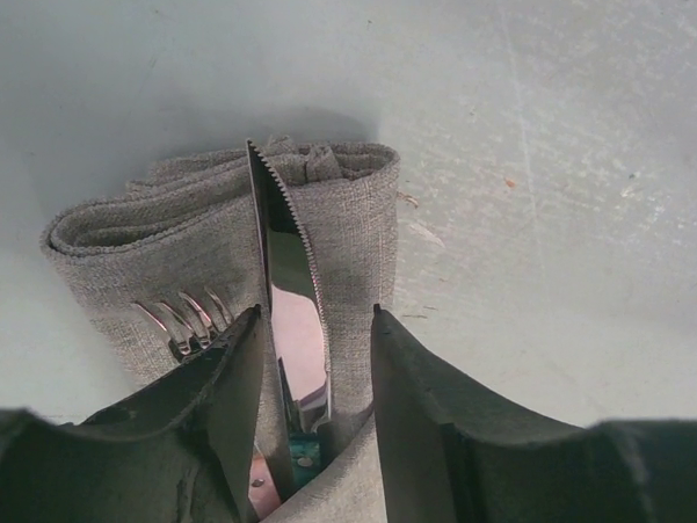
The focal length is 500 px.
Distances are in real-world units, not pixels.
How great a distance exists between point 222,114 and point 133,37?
28mm

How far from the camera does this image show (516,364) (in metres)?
0.219

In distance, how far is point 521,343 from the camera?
0.212m

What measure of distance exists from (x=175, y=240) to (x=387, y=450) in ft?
0.237

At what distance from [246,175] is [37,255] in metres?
0.072

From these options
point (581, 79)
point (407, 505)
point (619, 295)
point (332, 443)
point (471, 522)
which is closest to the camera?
point (471, 522)

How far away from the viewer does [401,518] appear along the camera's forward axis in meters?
0.095

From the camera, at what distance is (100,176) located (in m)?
0.138

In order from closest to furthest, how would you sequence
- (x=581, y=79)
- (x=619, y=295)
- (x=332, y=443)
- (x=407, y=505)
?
1. (x=407, y=505)
2. (x=581, y=79)
3. (x=332, y=443)
4. (x=619, y=295)

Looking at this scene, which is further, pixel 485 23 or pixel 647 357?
pixel 647 357

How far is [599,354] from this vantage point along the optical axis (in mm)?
226

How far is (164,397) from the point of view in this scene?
8.3 centimetres

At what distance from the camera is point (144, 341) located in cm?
14.0

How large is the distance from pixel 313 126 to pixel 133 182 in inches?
2.05

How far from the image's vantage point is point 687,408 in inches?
10.47

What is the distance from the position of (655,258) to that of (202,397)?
18.6cm

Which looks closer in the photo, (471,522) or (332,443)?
(471,522)

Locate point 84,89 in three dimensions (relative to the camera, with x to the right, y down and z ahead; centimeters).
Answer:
(-6.8, -4.4, 12.4)

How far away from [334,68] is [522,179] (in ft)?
0.238

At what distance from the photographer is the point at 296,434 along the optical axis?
0.587ft

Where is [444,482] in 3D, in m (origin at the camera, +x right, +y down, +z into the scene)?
(0.012, 0.028, 0.063)

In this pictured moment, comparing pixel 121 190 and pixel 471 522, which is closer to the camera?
pixel 471 522

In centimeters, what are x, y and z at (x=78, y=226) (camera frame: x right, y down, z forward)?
(-7.0, -0.9, 12.6)
